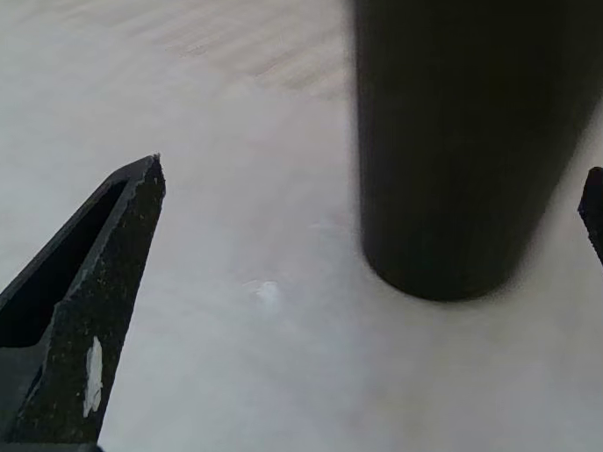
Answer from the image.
Is the point at (236, 258) nearer than 16 centimeters to the camera or not?

No.

Is the point at (320, 405) nearer than 10 centimeters to the camera or not?

No.

Is the point at (184, 401) nearer than 8 centimeters to the camera or not?

No.

Is the point at (401, 259) nearer than 44 centimeters to the camera or not?

Yes.

Is the point at (403, 15) nearer than 10 centimeters to the camera or not?

No.

Is the point at (485, 28) nearer than 20 centimeters to the camera or not?

Yes.

